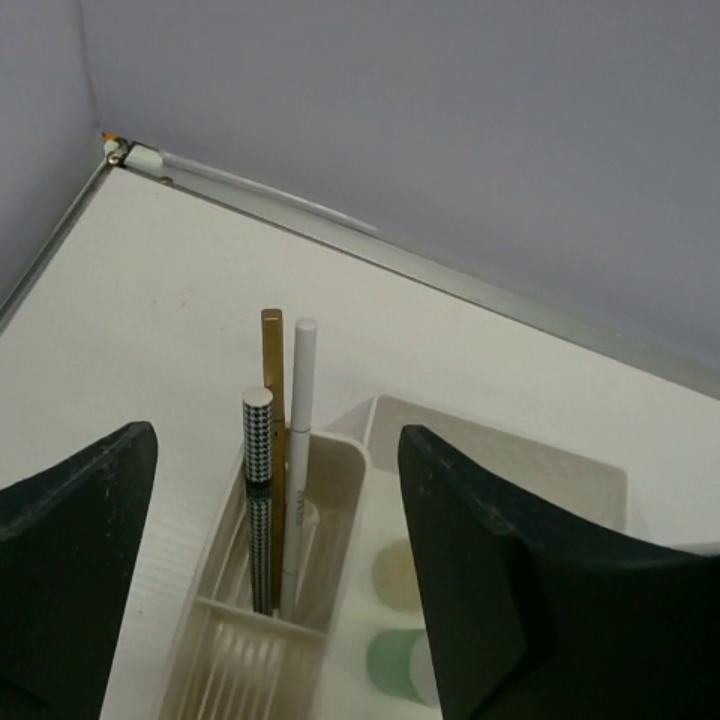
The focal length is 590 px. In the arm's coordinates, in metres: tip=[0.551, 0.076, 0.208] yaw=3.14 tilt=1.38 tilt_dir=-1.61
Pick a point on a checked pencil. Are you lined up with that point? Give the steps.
Checked pencil: pixel (258, 480)
Where the gripper would land if it went straight down: (253, 503)
Offset right in the picture ~ 0.001 m
Offset up in the picture ~ 0.006 m
Picture right, in the arm's axes = (cos(yaw), sin(yaw)) = (cos(3.14), sin(3.14)) = (-1.000, 0.002)
Picture up, in the arm's axes = (-sin(yaw), cos(yaw)) = (-0.002, -1.000)
Move = offset right * picture right + offset up * picture up = 0.001 * (-1.000, 0.002) + 0.006 * (-0.002, -1.000) = (-0.001, -0.006) m
Target = tip + move = (0.551, 0.076) + (-0.001, -0.006) = (0.550, 0.070) m
Distance to move = sqrt((-0.001)**2 + (-0.006)**2) = 0.006 m
Lined up (within 0.02 m)? 0.006 < 0.02, so yes
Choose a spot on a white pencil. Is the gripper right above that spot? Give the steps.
White pencil: pixel (305, 390)
Where the gripper would land if it went straight down: (253, 503)
Offset right in the picture ~ 0.012 m
Offset up in the picture ~ 0.027 m
Picture right, in the arm's axes = (cos(yaw), sin(yaw)) = (cos(3.14), sin(3.14)) = (-1.000, 0.002)
Picture up, in the arm's axes = (-sin(yaw), cos(yaw)) = (-0.002, -1.000)
Move = offset right * picture right + offset up * picture up = 0.012 * (-1.000, 0.002) + 0.027 * (-0.002, -1.000) = (-0.012, -0.027) m
Target = tip + move = (0.551, 0.076) + (-0.012, -0.027) = (0.539, 0.049) m
Distance to move = sqrt((-0.012)**2 + (-0.027)**2) = 0.030 m
Lined up (within 0.02 m)? 0.030 >= 0.02, so no
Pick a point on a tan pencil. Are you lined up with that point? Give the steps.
Tan pencil: pixel (272, 360)
Where the gripper would land if it went straight down: (253, 503)
Offset right in the picture ~ 0.001 m
Offset up in the picture ~ 0.034 m
Picture right, in the arm's axes = (cos(yaw), sin(yaw)) = (cos(3.14), sin(3.14)) = (-1.000, 0.002)
Picture up, in the arm's axes = (-sin(yaw), cos(yaw)) = (-0.002, -1.000)
Move = offset right * picture right + offset up * picture up = 0.001 * (-1.000, 0.002) + 0.034 * (-0.002, -1.000) = (-0.001, -0.034) m
Target = tip + move = (0.551, 0.076) + (-0.001, -0.034) = (0.550, 0.042) m
Distance to move = sqrt((-0.001)**2 + (-0.034)**2) = 0.034 m
Lined up (within 0.02 m)? 0.034 >= 0.02, so no
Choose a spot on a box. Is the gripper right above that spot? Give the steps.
Box: pixel (207, 578)
Where the gripper would land if it went straight down: (253, 503)
Offset right in the picture ~ -0.014 m
Offset up in the picture ~ -0.026 m
Picture right, in the arm's axes = (cos(yaw), sin(yaw)) = (cos(3.14), sin(3.14)) = (-1.000, 0.002)
Picture up, in the arm's axes = (-sin(yaw), cos(yaw)) = (-0.002, -1.000)
Move = offset right * picture right + offset up * picture up = -0.014 * (-1.000, 0.002) + (-0.026) * (-0.002, -1.000) = (0.014, 0.026) m
Target = tip + move = (0.551, 0.076) + (0.014, 0.026) = (0.565, 0.102) m
Distance to move = sqrt(0.014**2 + 0.026**2) = 0.030 m
Lined up (within 0.02 m)? 0.030 >= 0.02, so no
